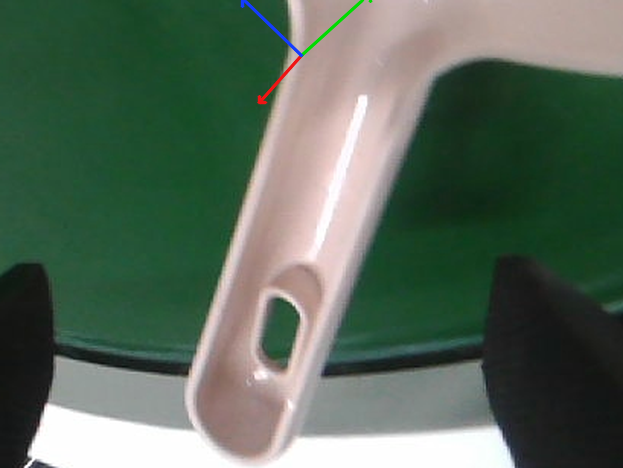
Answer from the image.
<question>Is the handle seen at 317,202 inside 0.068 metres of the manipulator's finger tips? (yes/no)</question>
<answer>yes</answer>
